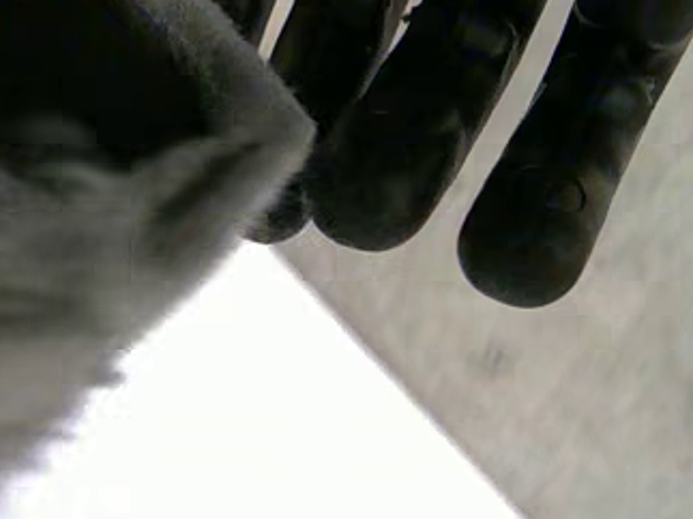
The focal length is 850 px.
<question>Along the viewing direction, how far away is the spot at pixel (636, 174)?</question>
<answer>599 mm.</answer>
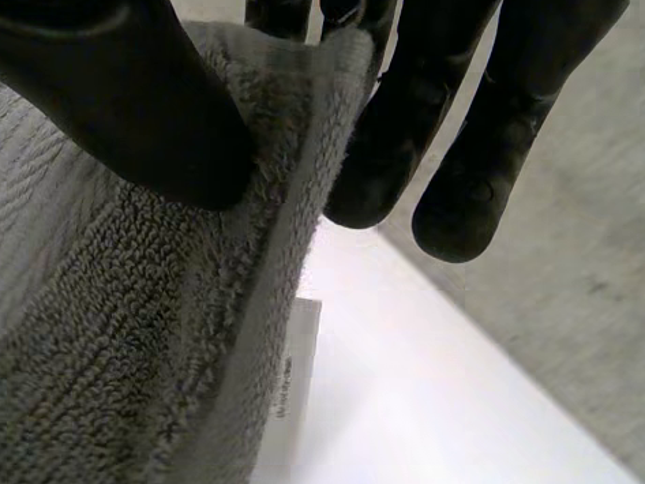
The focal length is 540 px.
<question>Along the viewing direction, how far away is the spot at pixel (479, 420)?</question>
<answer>437 mm.</answer>
